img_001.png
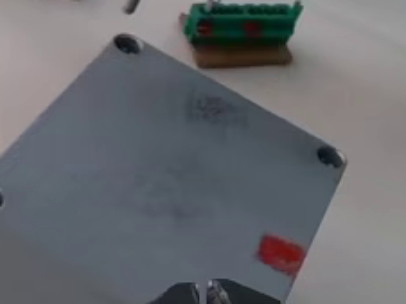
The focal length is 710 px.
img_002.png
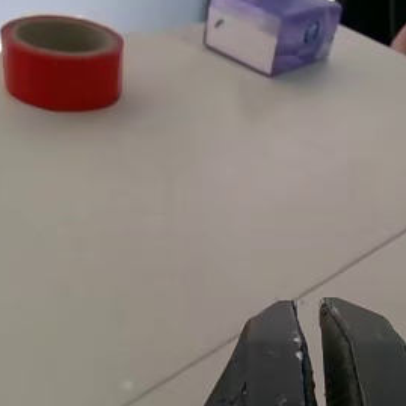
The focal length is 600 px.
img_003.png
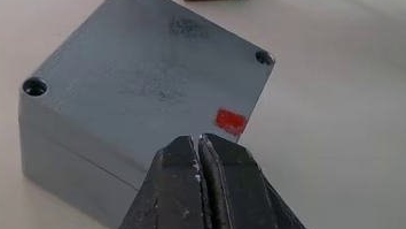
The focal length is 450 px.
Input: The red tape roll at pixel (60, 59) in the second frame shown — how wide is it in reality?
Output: Approx. 3.7 inches.
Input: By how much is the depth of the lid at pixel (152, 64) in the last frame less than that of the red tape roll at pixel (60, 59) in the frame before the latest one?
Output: 11.2 inches.
